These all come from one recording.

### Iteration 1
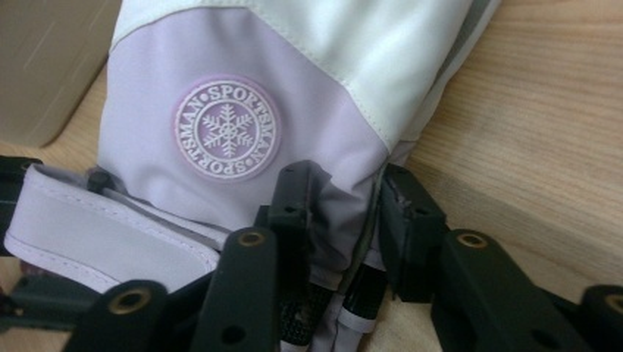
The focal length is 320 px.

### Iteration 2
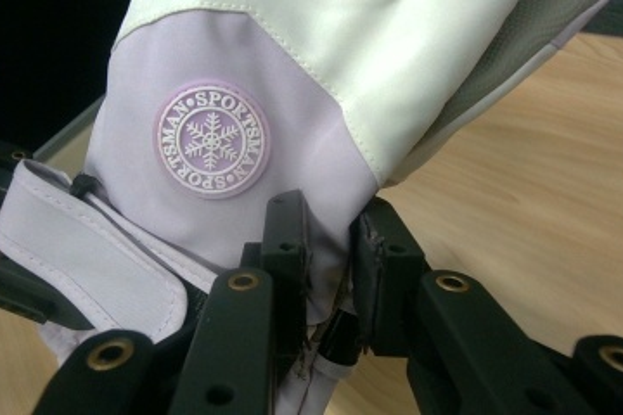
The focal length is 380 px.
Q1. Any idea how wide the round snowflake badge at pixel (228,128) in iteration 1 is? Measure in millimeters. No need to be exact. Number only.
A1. 31

